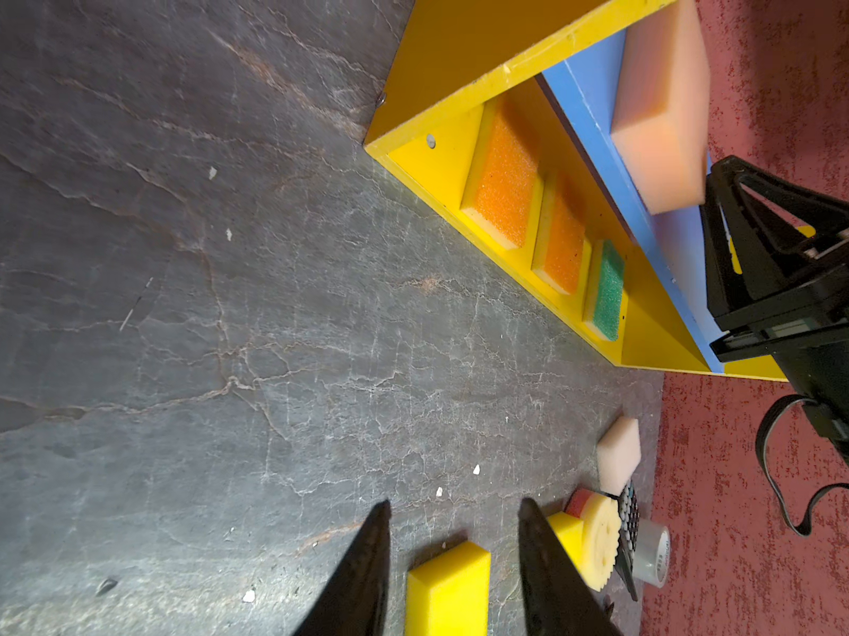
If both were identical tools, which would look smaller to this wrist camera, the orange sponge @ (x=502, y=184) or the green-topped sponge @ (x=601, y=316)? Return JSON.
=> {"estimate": "the green-topped sponge"}
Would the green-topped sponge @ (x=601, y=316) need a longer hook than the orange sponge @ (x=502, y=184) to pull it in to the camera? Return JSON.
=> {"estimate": "yes"}
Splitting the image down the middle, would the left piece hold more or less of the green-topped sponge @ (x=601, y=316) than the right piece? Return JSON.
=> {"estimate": "less"}
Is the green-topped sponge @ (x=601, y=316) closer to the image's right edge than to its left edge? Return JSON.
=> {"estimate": "yes"}
